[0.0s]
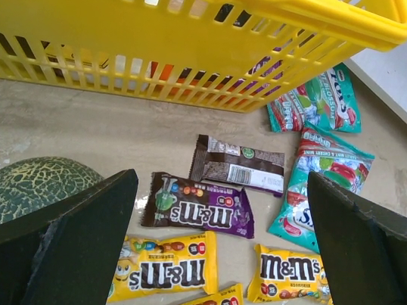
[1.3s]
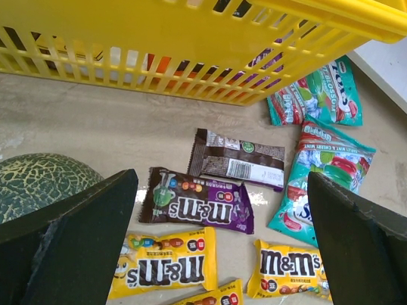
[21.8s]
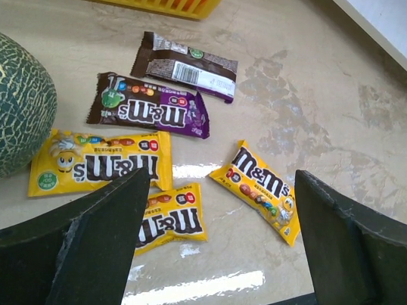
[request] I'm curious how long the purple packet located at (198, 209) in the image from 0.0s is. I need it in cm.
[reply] About 12.2 cm.
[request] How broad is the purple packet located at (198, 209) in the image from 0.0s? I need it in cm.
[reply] It's about 5.1 cm across.
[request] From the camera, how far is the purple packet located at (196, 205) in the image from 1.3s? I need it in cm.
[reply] Around 32.8 cm.
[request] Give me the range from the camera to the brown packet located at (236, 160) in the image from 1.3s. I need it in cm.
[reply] Looks like 36.4 cm.
